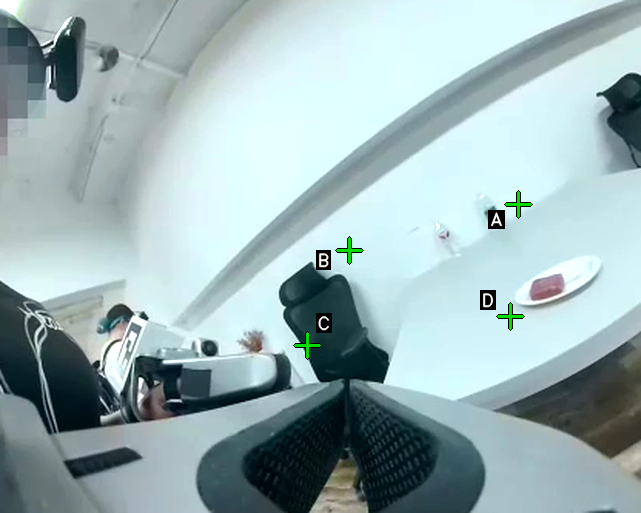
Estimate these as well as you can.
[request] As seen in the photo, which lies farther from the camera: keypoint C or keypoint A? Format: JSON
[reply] {"answer": "keypoint C"}
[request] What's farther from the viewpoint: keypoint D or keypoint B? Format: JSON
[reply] {"answer": "keypoint B"}
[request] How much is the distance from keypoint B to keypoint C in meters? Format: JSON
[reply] {"answer_m": 0.65}
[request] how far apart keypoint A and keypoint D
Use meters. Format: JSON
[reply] {"answer_m": 0.94}
